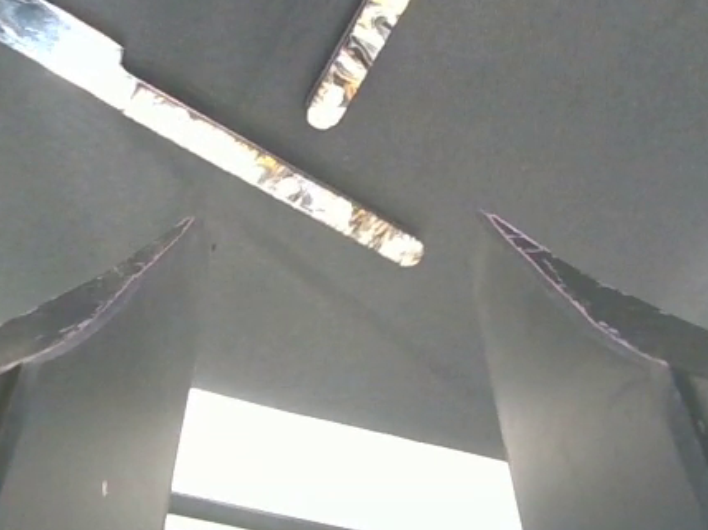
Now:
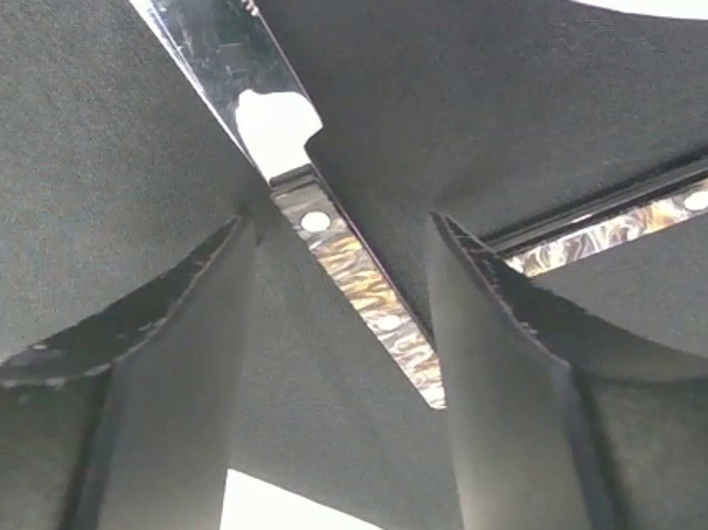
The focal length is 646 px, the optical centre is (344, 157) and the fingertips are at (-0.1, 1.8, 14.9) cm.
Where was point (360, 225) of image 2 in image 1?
[204, 109]
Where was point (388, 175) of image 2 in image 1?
[190, 53]
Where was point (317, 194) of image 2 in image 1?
[148, 95]
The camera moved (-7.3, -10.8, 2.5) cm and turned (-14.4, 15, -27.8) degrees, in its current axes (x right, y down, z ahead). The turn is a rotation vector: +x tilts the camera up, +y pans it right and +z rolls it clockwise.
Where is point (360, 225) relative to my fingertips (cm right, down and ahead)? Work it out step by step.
Match in image 1: (204, 109)
Lens distortion: small
Corrected for the turn = (204, 109) rotated by (14.4, -15, 27.8) degrees = (91, -185)
Shift in y = -185 − 225 = -410 px
Pixels from centre = -185 − 157 = -342 px
Depth = (focal length × move down − pixels from centre × move ahead) / shift = (646 × (-10.8) − (-342) × 2.5) / (-410) = (-6976.8 − (-855)) / (-410) = -6121.8 / (-410) = 14.9 cm
Right of the camera = (x − centre x) × depth / focal length = (360 − 344) × 14.9 / 646 = 0.4 cm
Down from the camera = (y − centre y) × depth / focal length = (225 − 157) × 14.9 / 646 = 1.6 cm
Offset = (right, down, depth) − fingertips = (0.4, 1.6, 14.9) − (-0.1, 1.8, 14.9) = (0.5, -0.2, 0.0) cm
Between the fingers? yes
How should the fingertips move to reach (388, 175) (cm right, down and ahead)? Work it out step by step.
Match in image 1: (190, 53)
Lens distortion: small
Corrected for the turn = (190, 53) rotated by (14.4, -15, 27.8) degrees = (103, -258)
Shift in y = -258 − 175 = -433 px
Pixels from centre = -258 − 157 = -415 px
Depth = (focal length × move down − pixels from centre × move ahead) / shift = (646 × (-10.8) − (-415) × 2.5) / (-433) = (-6976.8 − (-1037.5)) / (-433) = -5939.3 / (-433) = 13.7 cm
Right of the camera = (x − centre x) × depth / focal length = (388 − 344) × 13.7 / 646 = 0.9 cm
Down from the camera = (y − centre y) × depth / focal length = (175 − 157) × 13.7 / 646 = 0.4 cm
Offset = (right, down, depth) − fingertips = (0.9, 0.4, 13.7) − (-0.1, 1.8, 14.9) = (1.0, -1.4, -1.2) cm
Between the fingers? no
